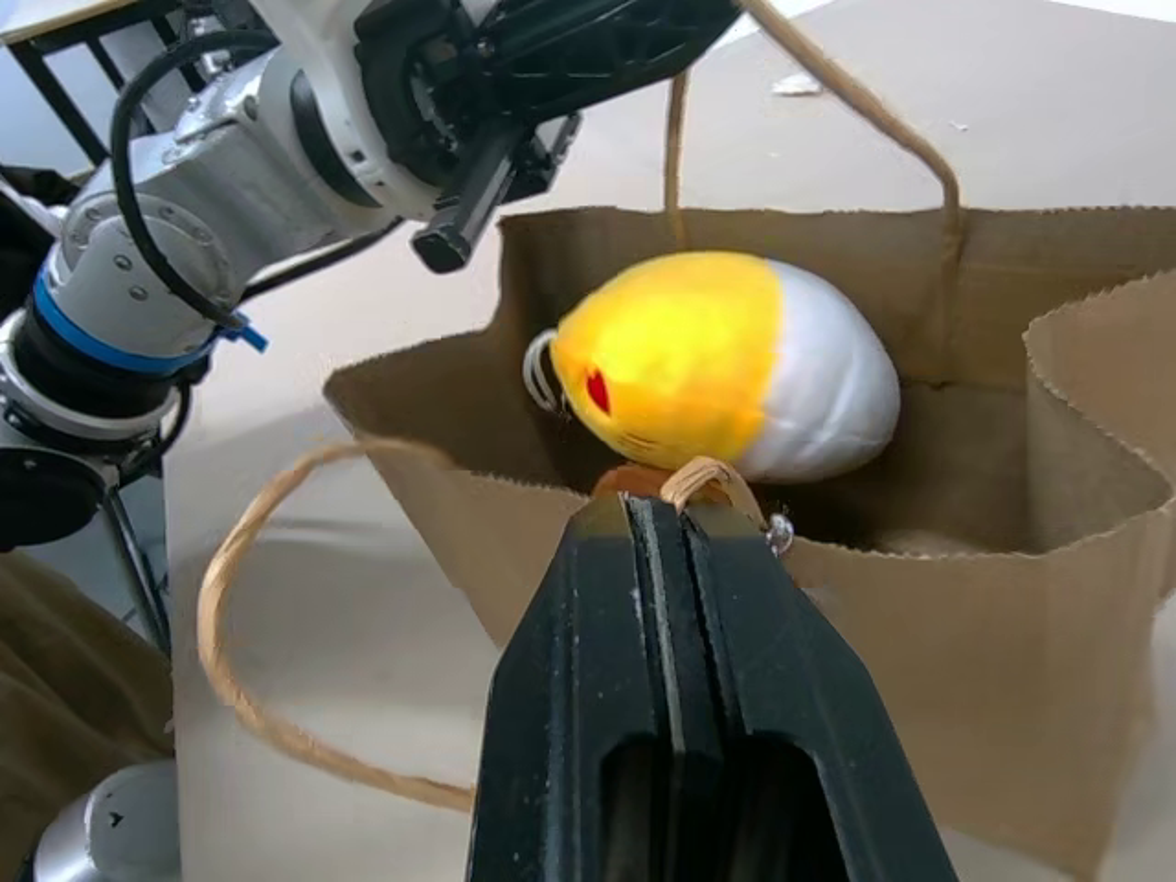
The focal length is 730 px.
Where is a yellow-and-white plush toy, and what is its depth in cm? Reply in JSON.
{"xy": [737, 359], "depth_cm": 19.1}
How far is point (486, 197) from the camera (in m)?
0.17
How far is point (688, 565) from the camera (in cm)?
7.3
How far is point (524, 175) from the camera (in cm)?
20.2
